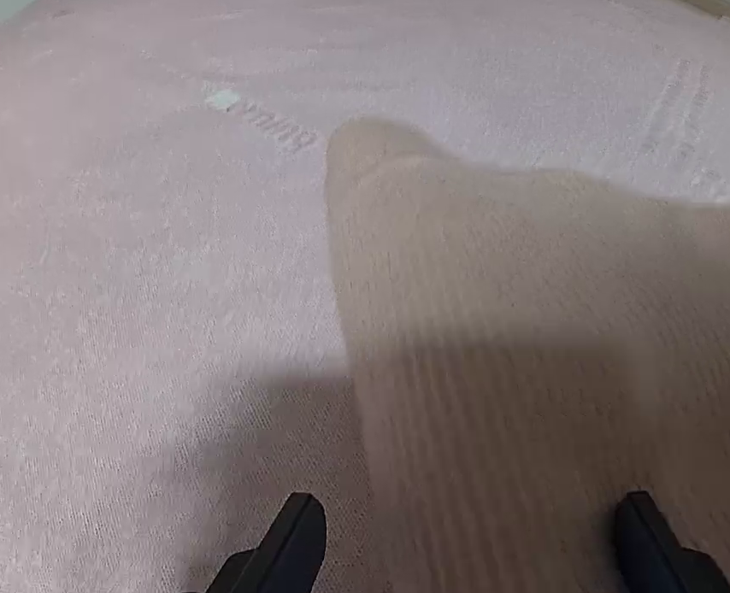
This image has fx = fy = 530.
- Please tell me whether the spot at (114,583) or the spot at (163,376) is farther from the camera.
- The spot at (163,376).
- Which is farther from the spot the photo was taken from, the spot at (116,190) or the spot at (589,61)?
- The spot at (589,61).
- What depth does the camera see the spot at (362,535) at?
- 145 mm.
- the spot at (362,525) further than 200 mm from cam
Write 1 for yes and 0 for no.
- 0
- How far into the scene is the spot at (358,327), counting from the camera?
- 156 mm.
